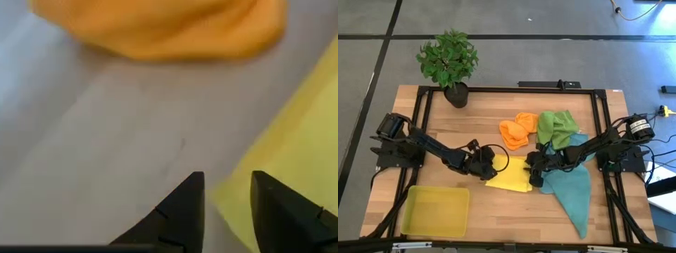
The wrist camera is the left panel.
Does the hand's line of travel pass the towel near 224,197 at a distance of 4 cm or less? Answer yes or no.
yes
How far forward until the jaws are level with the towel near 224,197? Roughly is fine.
1 in
